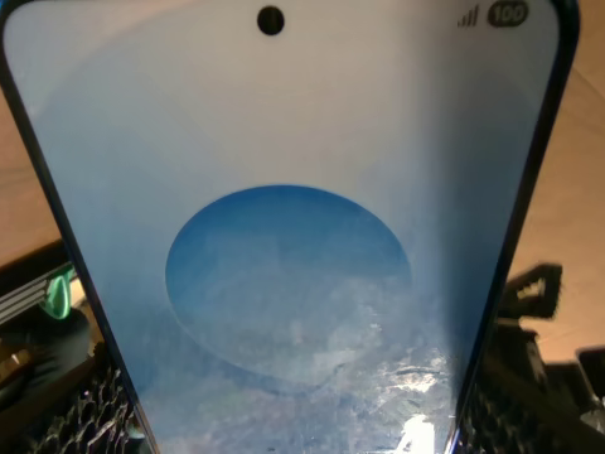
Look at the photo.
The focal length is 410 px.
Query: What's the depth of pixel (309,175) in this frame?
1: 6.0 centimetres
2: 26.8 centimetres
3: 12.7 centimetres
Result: 1
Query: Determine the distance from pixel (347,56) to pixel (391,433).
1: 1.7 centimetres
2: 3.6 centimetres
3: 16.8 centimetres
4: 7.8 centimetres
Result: 4
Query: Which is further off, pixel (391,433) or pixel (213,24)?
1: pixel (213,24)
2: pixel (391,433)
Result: 2
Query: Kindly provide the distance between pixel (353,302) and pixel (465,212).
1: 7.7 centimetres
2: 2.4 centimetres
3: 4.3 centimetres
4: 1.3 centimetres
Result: 2
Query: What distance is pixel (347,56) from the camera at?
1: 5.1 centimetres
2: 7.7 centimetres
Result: 1
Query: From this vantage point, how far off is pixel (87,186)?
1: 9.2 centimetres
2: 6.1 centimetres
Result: 2
